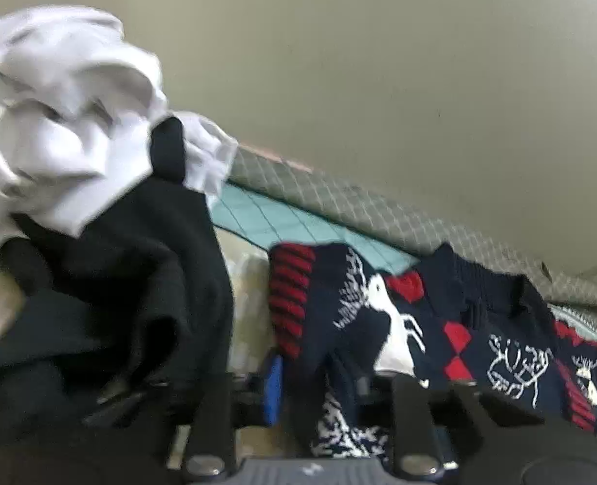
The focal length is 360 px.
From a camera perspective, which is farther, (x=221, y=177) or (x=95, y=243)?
(x=221, y=177)

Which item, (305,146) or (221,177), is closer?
(221,177)

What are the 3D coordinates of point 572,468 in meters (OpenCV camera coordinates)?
(0.054, 0.043, 0.045)

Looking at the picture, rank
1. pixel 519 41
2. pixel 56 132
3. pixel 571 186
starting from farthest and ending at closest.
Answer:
1. pixel 571 186
2. pixel 519 41
3. pixel 56 132

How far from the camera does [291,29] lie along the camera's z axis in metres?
0.24

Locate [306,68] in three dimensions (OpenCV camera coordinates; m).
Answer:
(0.005, -0.136, 0.262)

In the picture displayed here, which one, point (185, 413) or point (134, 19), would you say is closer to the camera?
point (185, 413)

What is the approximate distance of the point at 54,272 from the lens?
13.6cm

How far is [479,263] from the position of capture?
0.29 m

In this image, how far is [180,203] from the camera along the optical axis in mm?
170

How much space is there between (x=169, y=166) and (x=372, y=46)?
0.589 ft

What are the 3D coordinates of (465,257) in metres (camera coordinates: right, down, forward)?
(0.145, 0.011, 0.294)

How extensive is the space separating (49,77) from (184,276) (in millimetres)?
114

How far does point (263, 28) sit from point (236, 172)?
0.12 meters

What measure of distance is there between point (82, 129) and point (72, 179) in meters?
0.02

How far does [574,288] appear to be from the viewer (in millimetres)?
327

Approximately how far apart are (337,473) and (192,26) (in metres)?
0.29

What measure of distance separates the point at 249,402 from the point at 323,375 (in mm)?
46

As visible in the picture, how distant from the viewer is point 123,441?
61mm

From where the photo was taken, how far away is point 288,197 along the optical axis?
0.28 meters

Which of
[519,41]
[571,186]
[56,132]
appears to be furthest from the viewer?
[571,186]

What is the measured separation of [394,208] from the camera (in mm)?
296

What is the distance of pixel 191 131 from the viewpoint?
0.20 metres
